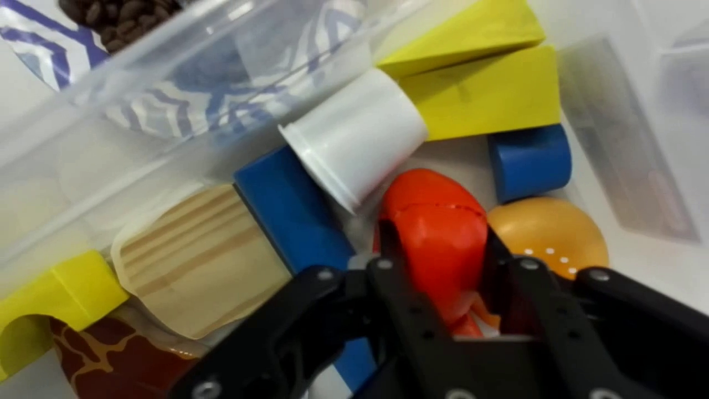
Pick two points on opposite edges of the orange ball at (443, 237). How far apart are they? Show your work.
Physical size ≈ 5.8 cm
Edges: (409, 171), (475, 298)
Size in the image = √((475 − 409)² + (298 − 171)²) = 143 px
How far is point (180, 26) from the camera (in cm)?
16.2
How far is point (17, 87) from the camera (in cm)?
19.2
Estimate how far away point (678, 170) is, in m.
0.198
